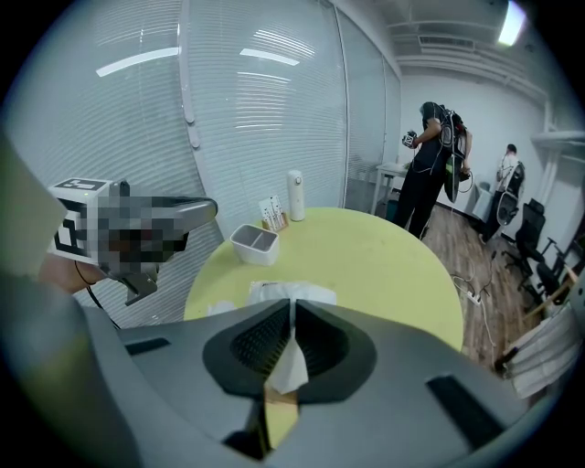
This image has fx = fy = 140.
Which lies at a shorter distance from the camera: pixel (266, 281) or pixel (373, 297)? pixel (373, 297)
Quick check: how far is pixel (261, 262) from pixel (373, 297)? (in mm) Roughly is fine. 296
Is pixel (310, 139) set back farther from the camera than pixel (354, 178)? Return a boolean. False
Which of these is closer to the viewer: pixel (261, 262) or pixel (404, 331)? pixel (404, 331)
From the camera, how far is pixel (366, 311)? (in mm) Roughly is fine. 245
